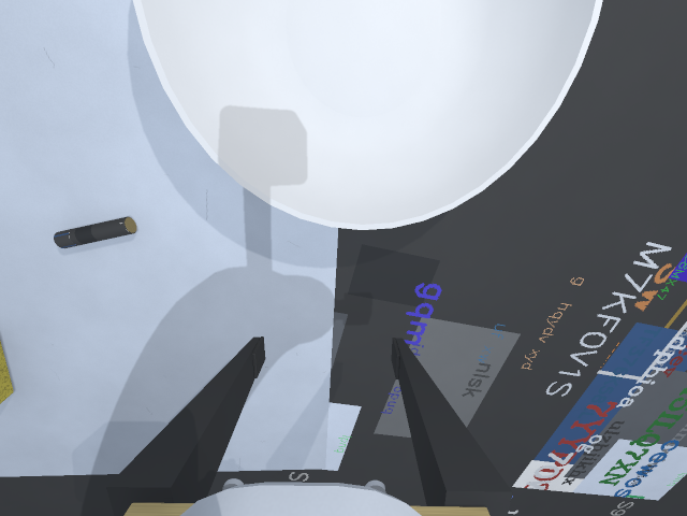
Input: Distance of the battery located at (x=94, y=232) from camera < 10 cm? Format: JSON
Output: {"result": false}
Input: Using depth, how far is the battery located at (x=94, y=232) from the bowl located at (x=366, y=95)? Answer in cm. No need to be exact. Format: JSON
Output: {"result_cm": 18}
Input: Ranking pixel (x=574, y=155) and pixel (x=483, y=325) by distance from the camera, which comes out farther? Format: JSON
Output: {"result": "pixel (x=483, y=325)"}
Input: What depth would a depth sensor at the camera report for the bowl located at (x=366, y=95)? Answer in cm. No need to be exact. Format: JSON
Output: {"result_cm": 16}
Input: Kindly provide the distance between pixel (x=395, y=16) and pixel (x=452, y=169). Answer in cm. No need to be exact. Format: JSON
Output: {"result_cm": 8}
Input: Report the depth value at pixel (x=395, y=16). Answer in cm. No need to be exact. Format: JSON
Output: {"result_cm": 15}
